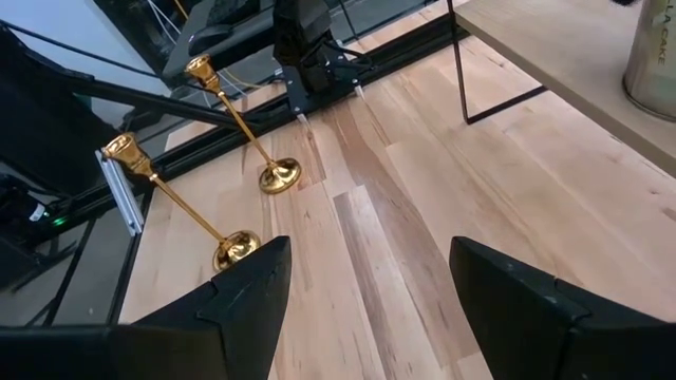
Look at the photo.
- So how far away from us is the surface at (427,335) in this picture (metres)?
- 0.288 m.
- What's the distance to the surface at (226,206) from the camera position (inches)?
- 20.2 in.
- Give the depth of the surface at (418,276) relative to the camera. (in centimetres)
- 32.6 cm.
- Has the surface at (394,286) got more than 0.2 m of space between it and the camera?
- Yep.
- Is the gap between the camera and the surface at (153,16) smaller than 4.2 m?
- Yep.
